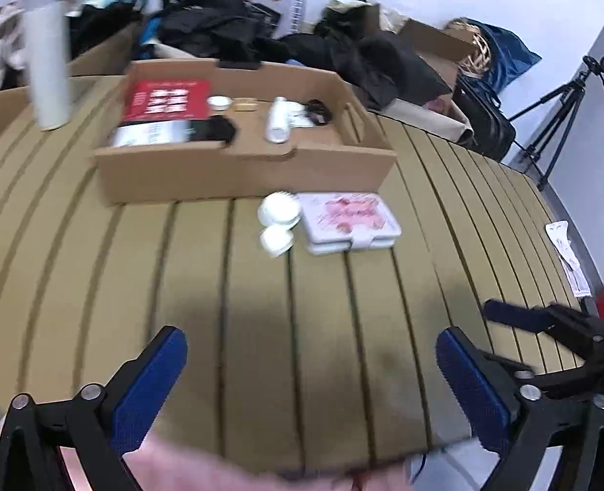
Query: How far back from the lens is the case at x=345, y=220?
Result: 30.1 cm.
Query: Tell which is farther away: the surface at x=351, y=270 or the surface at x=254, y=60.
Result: The surface at x=254, y=60.
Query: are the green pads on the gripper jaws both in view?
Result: Both pads are in view, but they're blue, not green.
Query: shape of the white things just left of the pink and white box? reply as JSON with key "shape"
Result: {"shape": "round"}
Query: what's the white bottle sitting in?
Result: the open cardboard box
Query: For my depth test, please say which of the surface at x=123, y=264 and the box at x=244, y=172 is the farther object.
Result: The box at x=244, y=172.
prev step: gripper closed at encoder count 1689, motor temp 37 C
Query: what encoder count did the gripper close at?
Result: The gripper closed at encoder count 1689.
